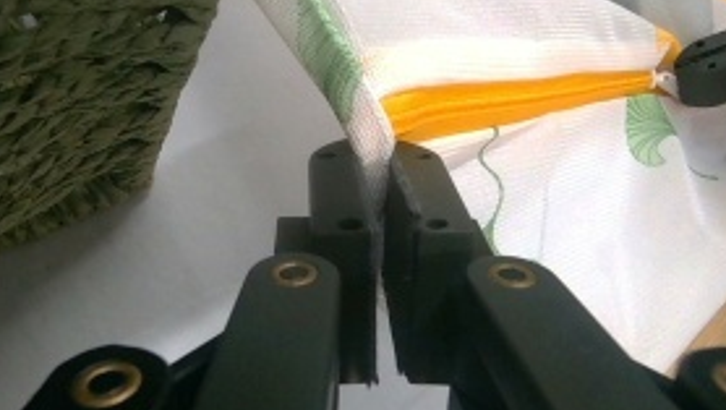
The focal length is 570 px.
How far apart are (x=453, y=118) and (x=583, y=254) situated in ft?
0.21

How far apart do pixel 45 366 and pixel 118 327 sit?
15 mm

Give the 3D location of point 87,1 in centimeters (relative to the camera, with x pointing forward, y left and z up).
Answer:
(6.8, 3.4, 2.5)

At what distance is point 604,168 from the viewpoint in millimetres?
206

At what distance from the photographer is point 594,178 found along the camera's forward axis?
0.20 meters

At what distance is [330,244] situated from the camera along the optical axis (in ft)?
0.28

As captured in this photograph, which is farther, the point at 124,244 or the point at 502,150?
the point at 502,150

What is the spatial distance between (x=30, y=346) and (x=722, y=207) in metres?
0.25

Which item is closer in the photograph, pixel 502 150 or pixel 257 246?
pixel 257 246

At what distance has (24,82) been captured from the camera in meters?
0.07

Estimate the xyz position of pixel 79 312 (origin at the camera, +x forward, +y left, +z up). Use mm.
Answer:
(113, 58, -22)

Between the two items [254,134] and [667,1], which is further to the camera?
[667,1]

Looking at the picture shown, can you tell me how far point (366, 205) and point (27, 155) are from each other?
0.05 metres

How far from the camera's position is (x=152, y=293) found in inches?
4.77

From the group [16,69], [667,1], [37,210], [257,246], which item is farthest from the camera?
[667,1]

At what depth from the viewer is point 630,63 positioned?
22.0 cm

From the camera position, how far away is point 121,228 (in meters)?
0.12

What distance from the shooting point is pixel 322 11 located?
0.11m

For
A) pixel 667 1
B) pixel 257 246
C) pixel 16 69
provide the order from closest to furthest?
pixel 16 69, pixel 257 246, pixel 667 1

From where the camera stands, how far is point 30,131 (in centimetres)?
8.2

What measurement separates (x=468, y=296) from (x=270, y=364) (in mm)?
29

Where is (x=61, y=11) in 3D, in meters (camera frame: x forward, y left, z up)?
(0.067, 0.037, 0.024)

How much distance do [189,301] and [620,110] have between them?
0.580ft
